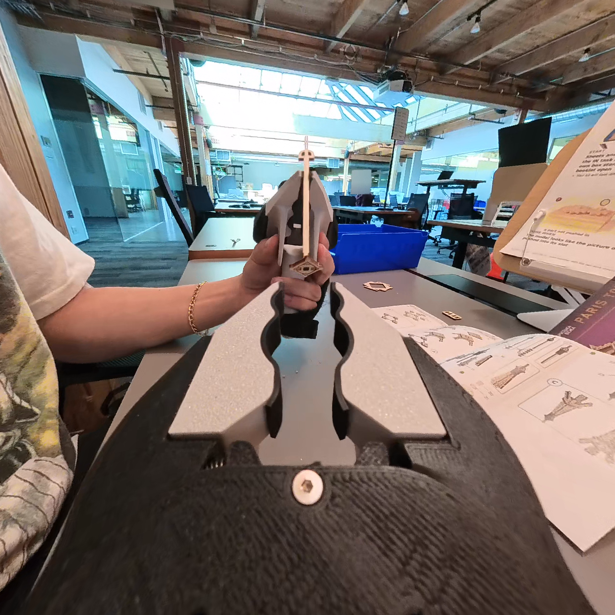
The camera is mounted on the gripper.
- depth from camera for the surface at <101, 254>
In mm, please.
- 3680 millimeters.
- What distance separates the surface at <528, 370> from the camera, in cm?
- 24.4 centimeters.
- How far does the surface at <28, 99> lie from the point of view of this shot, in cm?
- 325.4 centimeters.
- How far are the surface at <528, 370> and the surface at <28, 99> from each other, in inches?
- 216.4 inches.
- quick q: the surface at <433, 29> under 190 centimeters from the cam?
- No.
